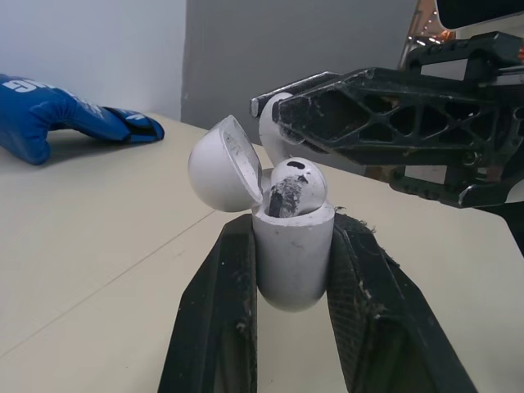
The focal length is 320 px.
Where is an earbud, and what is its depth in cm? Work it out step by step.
Location: (299, 188)
Opposite edges: (271, 186), (326, 190)
Span in the image = √((326 - 271)² + (190 - 186)²) = 55 px
Actual span ≈ 1.4 cm
Depth = focal length · actual span / span in the image = 320 · 1.4 / 55 = 8.1 cm
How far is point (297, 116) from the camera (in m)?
0.081
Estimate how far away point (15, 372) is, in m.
0.183
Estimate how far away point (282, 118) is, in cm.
8.2
